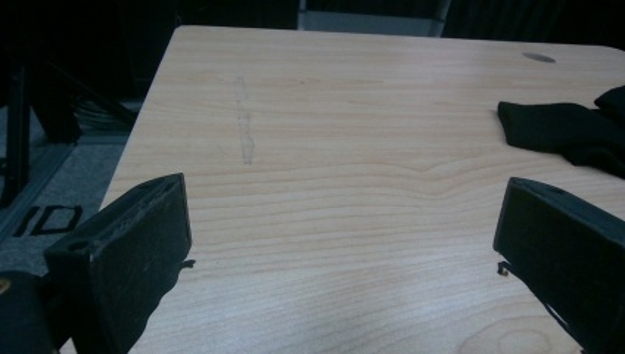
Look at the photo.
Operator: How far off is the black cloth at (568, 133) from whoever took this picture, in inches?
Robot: about 10.3 inches
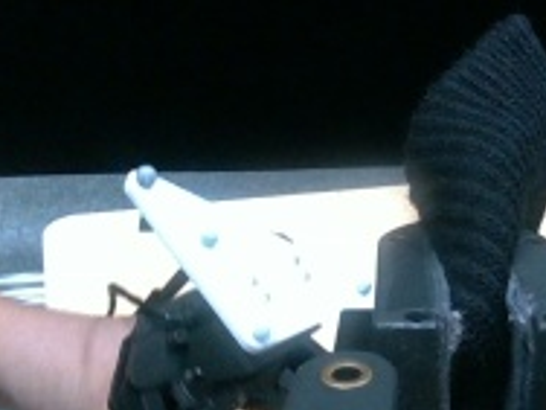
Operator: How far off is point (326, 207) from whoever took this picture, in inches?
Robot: about 22.8 inches
